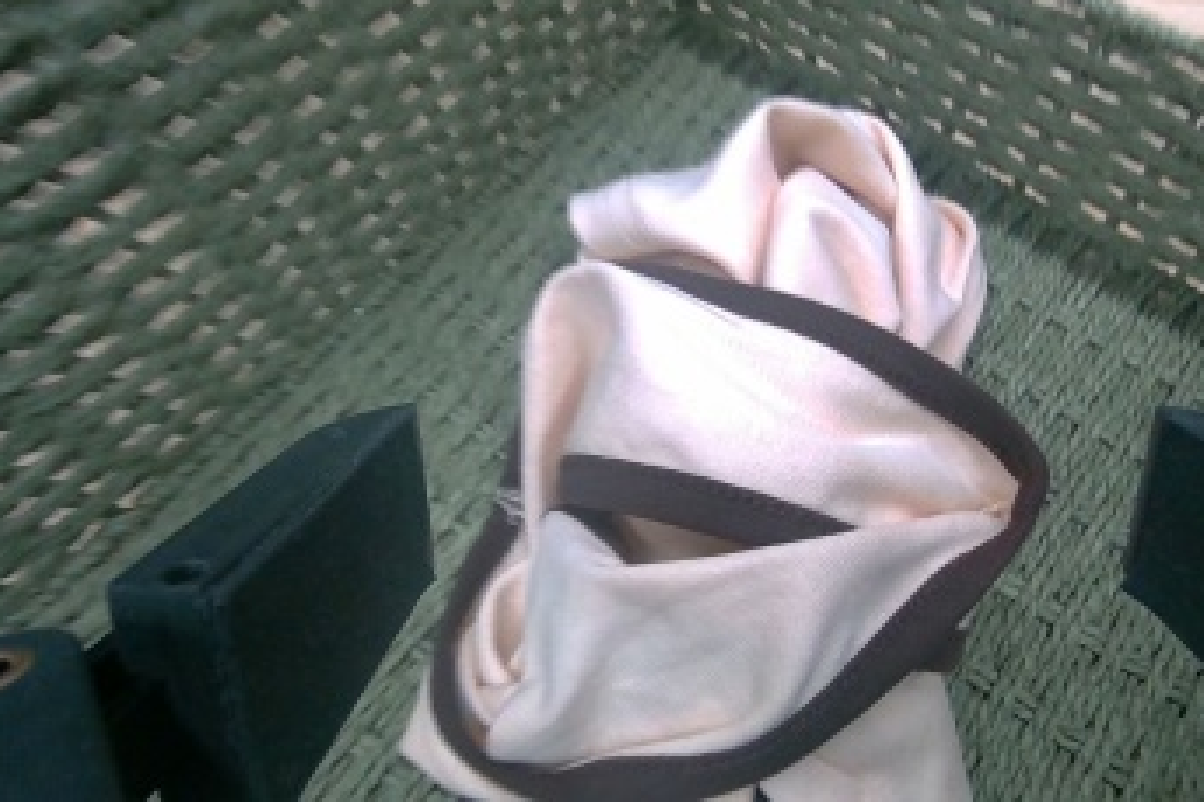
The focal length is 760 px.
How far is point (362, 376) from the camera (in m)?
0.213
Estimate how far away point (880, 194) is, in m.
0.196
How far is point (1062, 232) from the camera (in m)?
0.235
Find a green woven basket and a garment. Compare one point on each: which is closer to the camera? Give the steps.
Green woven basket: pixel (285, 145), depth ≈ 17.2 cm
Garment: pixel (750, 544), depth ≈ 12.8 cm
Depths: 12.8 < 17.2
Closer to the camera: garment
